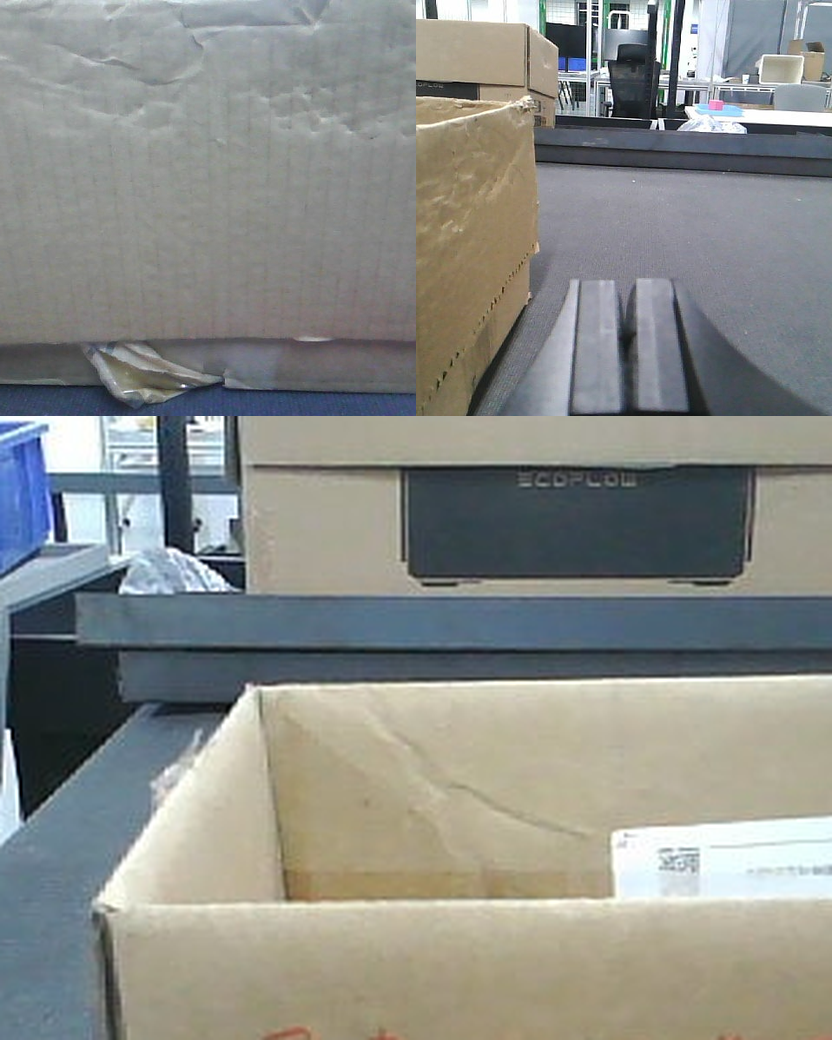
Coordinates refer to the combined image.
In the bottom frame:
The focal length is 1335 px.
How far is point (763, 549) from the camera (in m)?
0.95
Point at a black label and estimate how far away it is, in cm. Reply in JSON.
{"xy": [579, 527], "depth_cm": 94.9}
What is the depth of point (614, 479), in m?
0.93
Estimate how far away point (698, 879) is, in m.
0.33
